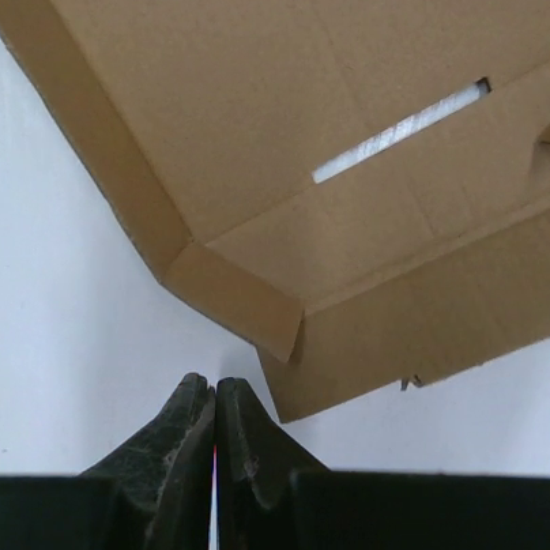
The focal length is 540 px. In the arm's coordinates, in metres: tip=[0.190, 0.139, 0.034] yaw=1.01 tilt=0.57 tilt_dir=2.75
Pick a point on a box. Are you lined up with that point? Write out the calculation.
Box: at (482, 237)
Going straight down, the gripper lands at: (225, 351)
Offset right in the image ≈ 0.074 m
Offset up in the image ≈ 0.040 m
Image right, in the arm's axes = (cos(yaw), sin(yaw)) = (cos(1.01), sin(1.01)) = (0.532, 0.847)
Image up, in the arm's axes = (-sin(yaw), cos(yaw)) = (-0.847, 0.532)
Move = offset right · image right + offset up · image up = 0.074 · (0.532, 0.847) + 0.040 · (-0.847, 0.532) = (0.005, 0.084) m
New position = tip + move = (0.190, 0.139) + (0.005, 0.084) = (0.195, 0.223) m
Distance to move = √(0.005² + 0.084²) = 0.084 m
Lined up (within 0.02 m)? 0.084 ≥ 0.02, so no
